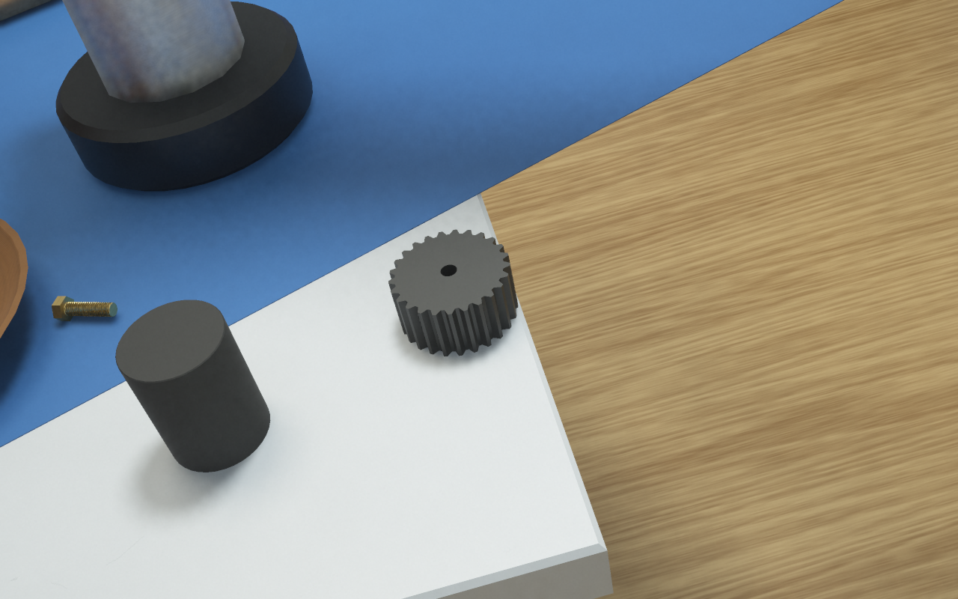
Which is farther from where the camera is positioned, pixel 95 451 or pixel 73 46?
pixel 73 46

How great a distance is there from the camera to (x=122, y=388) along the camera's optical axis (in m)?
0.387

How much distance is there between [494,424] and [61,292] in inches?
8.22

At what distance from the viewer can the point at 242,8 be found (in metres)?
0.517

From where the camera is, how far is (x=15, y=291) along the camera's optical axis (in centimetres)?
40.2

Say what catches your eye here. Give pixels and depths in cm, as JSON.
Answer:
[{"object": "bolt", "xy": [72, 308], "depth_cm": 41.5}]

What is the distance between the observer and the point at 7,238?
42.9 cm

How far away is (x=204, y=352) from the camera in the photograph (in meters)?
0.323

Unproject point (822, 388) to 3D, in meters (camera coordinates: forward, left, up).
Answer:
(1.136, -0.384, -0.100)

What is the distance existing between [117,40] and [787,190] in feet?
3.607

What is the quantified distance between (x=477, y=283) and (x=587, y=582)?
111 millimetres

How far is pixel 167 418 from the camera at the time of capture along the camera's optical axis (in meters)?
0.331

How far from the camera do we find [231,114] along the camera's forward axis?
1.491 feet

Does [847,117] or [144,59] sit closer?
[144,59]

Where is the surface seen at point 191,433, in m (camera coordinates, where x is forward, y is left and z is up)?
(0.336, 0.095, -0.044)

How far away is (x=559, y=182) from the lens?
1473 millimetres

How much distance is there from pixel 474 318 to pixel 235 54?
0.201m

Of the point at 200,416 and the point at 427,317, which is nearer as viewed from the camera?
the point at 200,416
